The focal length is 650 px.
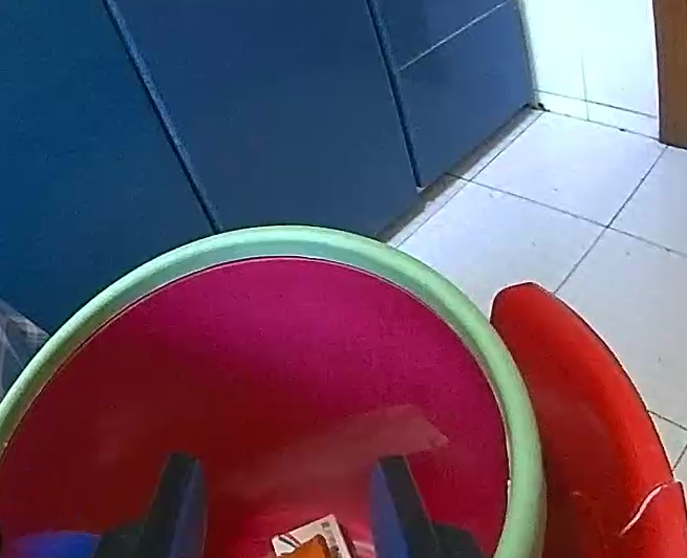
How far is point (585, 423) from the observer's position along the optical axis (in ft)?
0.86

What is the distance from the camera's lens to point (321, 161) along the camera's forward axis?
0.96 meters

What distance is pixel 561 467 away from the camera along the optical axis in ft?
0.90

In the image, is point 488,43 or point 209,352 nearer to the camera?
point 209,352

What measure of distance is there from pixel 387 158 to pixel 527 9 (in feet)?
1.53

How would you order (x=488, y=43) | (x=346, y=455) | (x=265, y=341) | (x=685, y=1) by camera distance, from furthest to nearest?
(x=488, y=43)
(x=685, y=1)
(x=346, y=455)
(x=265, y=341)

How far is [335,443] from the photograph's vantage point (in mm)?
396

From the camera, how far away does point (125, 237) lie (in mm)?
777

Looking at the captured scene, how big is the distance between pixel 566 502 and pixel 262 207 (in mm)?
710

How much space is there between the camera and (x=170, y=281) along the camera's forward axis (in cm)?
31.7

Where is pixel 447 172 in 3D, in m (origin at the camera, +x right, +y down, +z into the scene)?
(0.202, -0.206, 1.228)

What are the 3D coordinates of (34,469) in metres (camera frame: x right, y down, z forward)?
(-0.148, 0.092, 0.276)

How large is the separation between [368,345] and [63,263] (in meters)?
0.54

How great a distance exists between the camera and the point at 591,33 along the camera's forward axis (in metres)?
1.11

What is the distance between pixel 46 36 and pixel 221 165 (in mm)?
298

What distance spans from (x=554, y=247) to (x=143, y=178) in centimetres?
65.0

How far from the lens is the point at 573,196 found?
1.10 meters

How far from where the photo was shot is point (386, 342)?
311 mm

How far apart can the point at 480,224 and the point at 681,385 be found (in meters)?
0.46

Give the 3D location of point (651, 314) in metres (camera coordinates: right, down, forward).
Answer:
(0.451, 0.047, 0.863)

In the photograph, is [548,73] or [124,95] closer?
[124,95]

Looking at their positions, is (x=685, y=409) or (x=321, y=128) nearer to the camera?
(x=685, y=409)

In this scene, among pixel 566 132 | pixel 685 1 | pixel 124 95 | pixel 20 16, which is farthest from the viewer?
pixel 566 132
